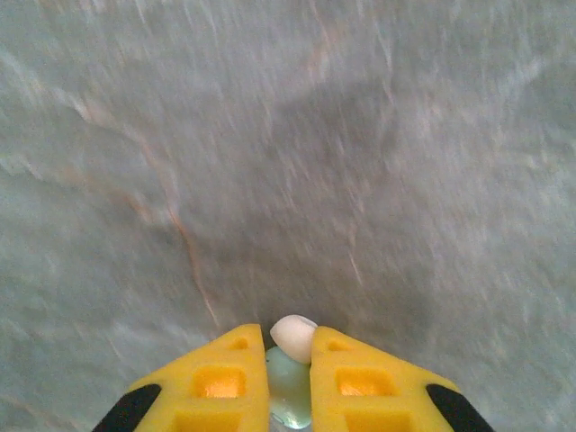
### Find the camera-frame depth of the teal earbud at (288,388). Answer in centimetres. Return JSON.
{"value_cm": 9}

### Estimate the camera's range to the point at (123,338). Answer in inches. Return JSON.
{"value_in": 4}

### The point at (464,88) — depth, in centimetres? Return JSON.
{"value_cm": 8}

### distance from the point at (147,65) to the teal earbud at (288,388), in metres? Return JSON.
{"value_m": 0.09}

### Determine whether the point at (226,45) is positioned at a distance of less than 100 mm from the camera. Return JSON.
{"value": true}

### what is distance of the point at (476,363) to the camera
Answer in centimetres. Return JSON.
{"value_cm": 9}

